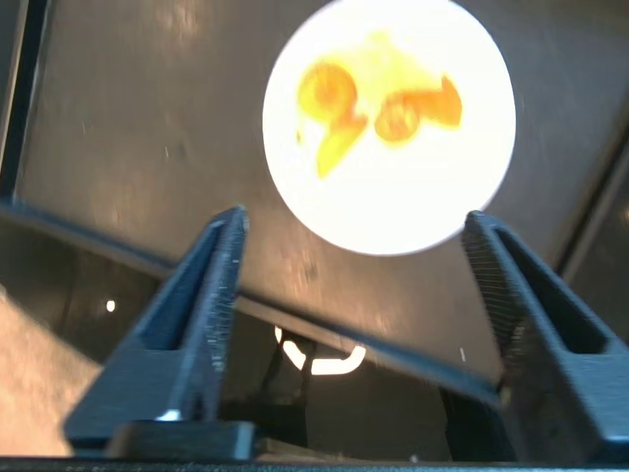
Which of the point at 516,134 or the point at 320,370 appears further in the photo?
the point at 320,370

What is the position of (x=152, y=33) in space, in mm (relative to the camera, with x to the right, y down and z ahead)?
(-97, -121, 253)

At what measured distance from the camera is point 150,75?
258 millimetres

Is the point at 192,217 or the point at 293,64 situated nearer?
the point at 293,64

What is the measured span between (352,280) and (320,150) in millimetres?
82

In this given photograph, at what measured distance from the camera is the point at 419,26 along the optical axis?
0.199 meters

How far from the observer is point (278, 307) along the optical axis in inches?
10.82

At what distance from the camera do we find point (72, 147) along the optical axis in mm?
277

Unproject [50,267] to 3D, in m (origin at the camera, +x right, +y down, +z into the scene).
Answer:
(-0.187, 0.022, 0.299)

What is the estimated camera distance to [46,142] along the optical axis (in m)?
0.280

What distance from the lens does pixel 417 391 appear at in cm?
27.1

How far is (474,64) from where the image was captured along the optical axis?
20.0 centimetres

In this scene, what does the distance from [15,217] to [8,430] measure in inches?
35.24

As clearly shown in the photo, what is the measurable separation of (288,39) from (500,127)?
12.7 centimetres

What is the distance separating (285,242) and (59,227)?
0.520ft

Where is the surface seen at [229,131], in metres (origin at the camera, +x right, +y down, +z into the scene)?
(-0.052, -0.063, 0.256)

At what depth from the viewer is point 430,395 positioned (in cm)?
27.0

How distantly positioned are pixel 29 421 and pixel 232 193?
949mm

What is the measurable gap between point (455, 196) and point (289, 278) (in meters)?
0.113

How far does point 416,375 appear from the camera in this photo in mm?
269
